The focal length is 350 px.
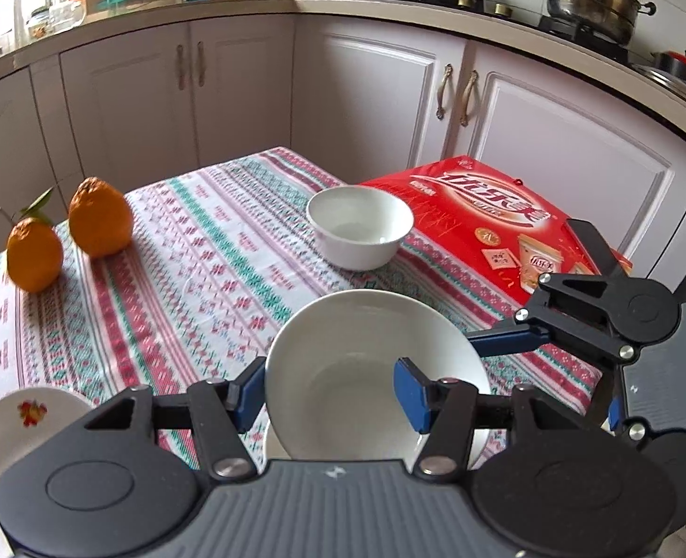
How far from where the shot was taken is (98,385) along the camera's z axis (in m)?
0.23

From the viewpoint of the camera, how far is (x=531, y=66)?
555mm

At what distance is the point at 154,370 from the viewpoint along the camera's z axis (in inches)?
10.08

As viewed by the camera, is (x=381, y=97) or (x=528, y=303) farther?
(x=381, y=97)

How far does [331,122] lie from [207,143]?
1.354ft

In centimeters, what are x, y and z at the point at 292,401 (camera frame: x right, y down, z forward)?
(-2.2, 5.4, 14.6)

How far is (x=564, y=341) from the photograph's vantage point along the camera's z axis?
148 millimetres

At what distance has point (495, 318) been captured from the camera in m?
0.34

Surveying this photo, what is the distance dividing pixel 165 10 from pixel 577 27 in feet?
3.37

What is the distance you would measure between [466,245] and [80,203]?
0.47 meters

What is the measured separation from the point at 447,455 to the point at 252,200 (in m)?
0.44

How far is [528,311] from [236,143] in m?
1.16

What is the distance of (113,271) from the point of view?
0.33 m

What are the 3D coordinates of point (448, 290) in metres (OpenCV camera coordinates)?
(0.112, 0.012, 0.362)

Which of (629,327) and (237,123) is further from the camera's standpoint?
(237,123)

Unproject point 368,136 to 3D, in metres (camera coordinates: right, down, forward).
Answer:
(0.078, -0.423, 0.980)

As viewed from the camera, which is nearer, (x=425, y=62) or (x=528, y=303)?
(x=528, y=303)

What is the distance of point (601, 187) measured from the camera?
56.7 centimetres

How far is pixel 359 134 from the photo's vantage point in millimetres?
1002

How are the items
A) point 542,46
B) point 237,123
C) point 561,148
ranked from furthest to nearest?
point 237,123, point 561,148, point 542,46

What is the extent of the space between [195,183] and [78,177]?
620 millimetres

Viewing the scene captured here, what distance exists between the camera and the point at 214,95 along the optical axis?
933 mm

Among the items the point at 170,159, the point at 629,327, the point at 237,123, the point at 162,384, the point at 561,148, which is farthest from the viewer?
the point at 237,123
